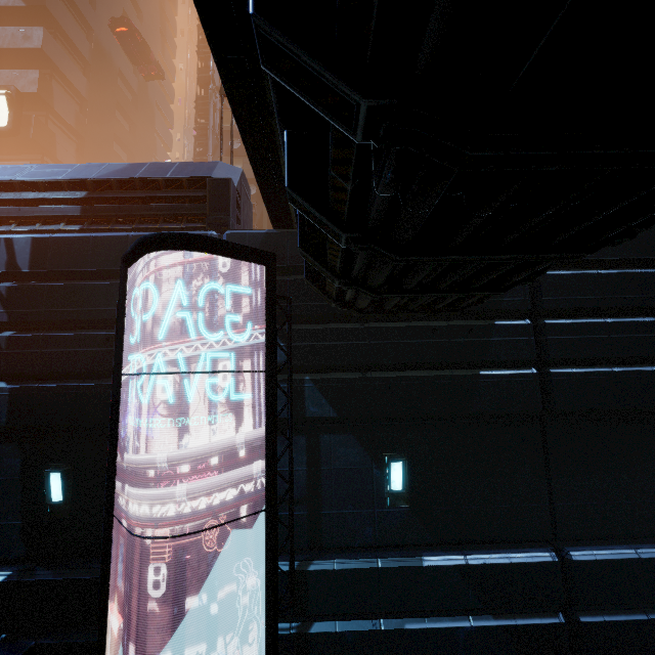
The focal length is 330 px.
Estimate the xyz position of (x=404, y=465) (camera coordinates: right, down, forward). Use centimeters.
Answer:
(138, 246, 586)

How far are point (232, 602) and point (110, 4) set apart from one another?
4088 centimetres

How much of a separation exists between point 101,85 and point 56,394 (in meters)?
30.8

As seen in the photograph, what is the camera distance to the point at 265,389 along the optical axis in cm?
550

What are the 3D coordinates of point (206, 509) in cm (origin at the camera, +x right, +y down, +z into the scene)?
(-216, 324, 584)

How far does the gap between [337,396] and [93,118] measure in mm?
30626

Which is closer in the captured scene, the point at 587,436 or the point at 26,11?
the point at 587,436

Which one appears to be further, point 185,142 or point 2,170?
point 185,142

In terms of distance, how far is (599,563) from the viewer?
560 centimetres

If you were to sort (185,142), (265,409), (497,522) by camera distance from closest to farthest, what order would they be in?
(265,409) → (497,522) → (185,142)

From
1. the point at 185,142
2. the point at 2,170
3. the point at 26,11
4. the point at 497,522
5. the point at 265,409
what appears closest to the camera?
the point at 265,409

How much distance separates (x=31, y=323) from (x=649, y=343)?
11535 millimetres

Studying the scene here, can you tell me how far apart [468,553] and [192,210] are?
8.37 meters

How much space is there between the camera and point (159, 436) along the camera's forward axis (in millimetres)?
5996

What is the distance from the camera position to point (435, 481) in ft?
19.5

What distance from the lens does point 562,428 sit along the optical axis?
6105 millimetres

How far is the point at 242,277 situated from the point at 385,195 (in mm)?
4578

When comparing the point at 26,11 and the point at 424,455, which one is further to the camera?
the point at 26,11

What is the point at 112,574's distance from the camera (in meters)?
5.09

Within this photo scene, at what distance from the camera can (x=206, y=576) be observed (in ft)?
18.1

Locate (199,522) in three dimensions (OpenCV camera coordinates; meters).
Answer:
(-2.28, 3.46, 5.80)

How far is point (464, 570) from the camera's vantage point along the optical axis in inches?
219

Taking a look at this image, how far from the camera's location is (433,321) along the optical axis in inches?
245
